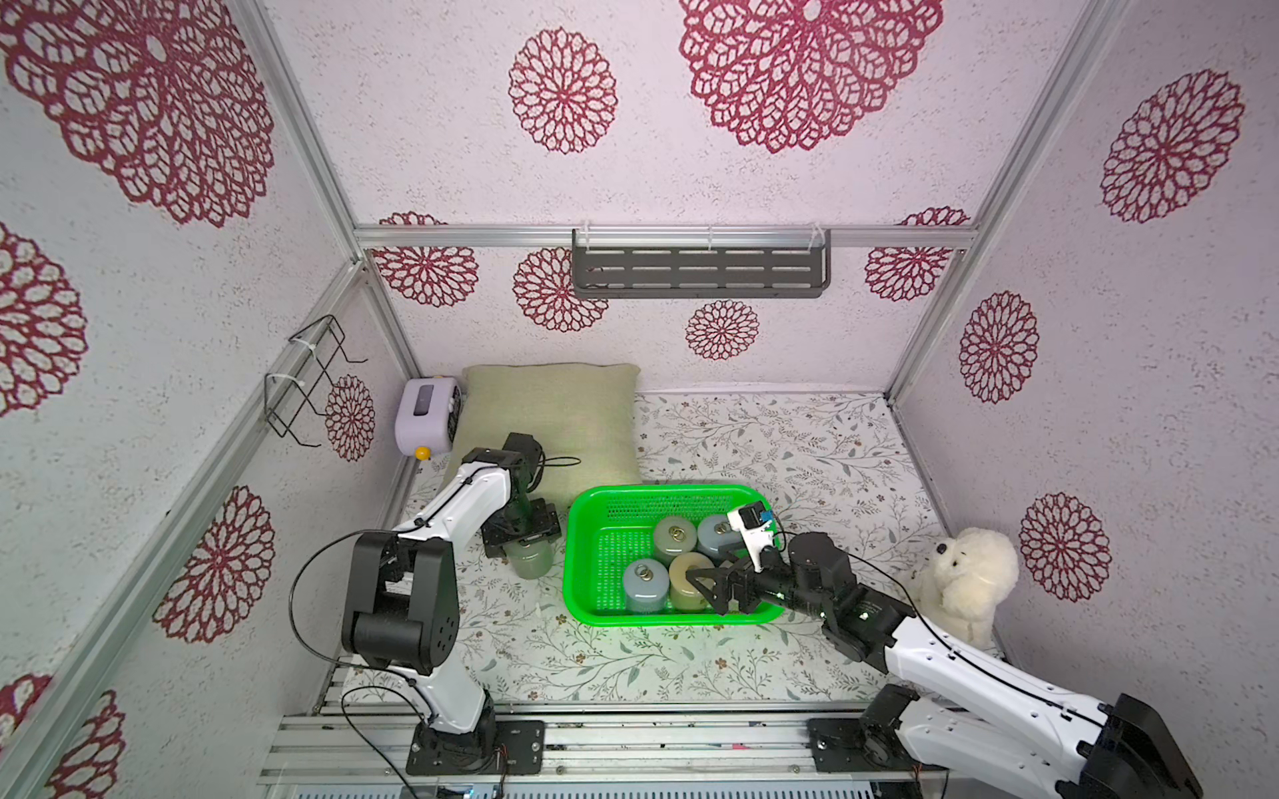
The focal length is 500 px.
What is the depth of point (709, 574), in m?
0.694
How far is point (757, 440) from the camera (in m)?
1.162
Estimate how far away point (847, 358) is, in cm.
122.3
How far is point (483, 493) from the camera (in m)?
0.604
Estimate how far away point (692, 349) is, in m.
1.199
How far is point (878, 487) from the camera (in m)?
1.071
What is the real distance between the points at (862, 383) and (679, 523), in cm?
68.3
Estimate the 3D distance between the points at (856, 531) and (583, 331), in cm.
72.9
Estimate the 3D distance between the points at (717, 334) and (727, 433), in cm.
23.5
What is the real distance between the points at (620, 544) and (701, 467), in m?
0.261
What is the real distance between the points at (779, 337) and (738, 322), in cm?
10.9
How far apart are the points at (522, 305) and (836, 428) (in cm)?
77.8
